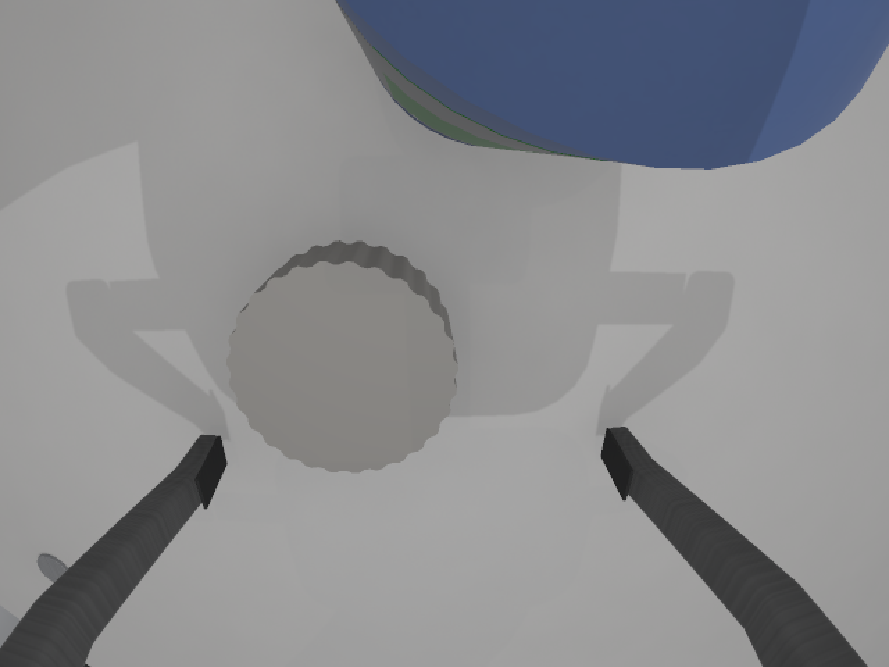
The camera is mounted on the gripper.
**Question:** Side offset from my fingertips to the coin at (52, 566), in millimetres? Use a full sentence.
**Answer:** I need to move sideways to line up with the coin at (52, 566), and the move is 157 millimetres left.

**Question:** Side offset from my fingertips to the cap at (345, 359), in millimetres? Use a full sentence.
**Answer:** I need to move sideways to line up with the cap at (345, 359), and the move is 15 millimetres left.

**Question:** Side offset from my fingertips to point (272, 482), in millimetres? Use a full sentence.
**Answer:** I need to move sideways to line up with point (272, 482), and the move is 44 millimetres left.

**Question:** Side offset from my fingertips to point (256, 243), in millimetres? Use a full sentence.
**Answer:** I need to move sideways to line up with point (256, 243), and the move is 39 millimetres left.

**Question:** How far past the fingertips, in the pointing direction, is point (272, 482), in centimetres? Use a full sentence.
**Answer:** Looking down the gripper's axis, the fingertips are behind point (272, 482) by 0.7 centimetres.

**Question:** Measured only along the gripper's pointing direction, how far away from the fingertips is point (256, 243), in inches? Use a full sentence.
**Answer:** Along the gripper's pointing direction, point (256, 243) lies ahead of the fingertips by 0.4 inches.

